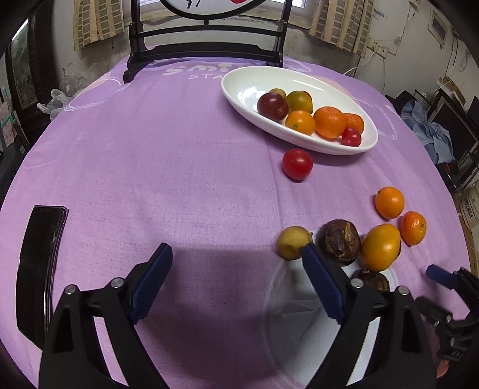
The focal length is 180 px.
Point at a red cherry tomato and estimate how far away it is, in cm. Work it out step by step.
Pixel: (296, 161)
Endpoints: (282, 157), (310, 171)
Apparent size = sqrt((310 - 282)^2 + (171 - 157)^2) = 31 px
Actual size ≈ 3.0 cm
Depth = focal length * actual size / apparent size = 180 * 3.0 / 31 = 17.4 cm
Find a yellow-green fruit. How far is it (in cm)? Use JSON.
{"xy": [295, 237], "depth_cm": 12.3}
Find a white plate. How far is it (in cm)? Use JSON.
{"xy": [243, 85], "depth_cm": 26.4}
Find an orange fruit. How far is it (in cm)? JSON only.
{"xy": [389, 199], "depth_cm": 14.9}
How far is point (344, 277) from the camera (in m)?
0.074
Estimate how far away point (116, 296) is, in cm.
5.9
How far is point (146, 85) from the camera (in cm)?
26.9
